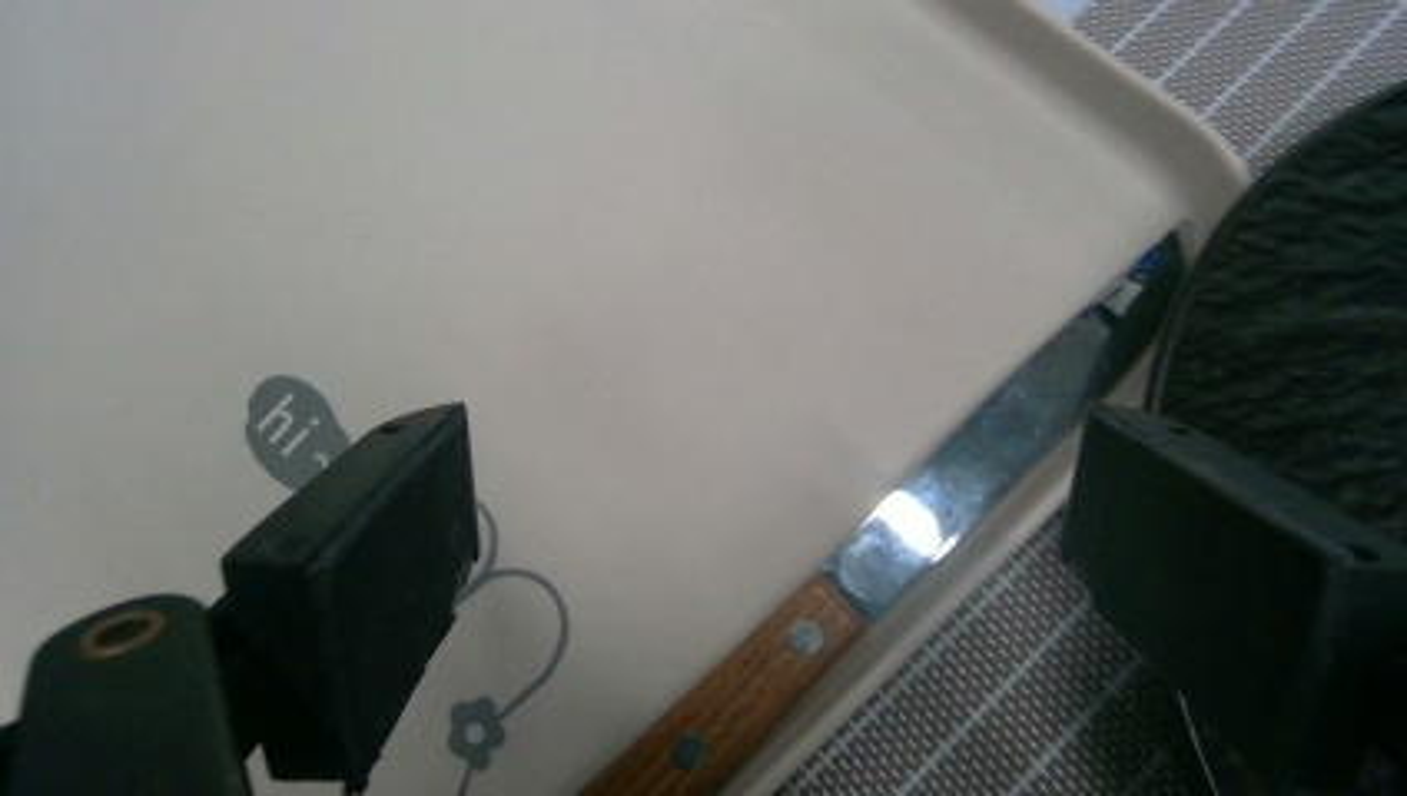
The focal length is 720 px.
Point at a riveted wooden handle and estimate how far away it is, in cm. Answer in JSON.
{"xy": [685, 754], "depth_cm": 12.3}
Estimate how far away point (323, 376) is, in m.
0.160
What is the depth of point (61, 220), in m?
0.179
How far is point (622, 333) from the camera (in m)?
0.158
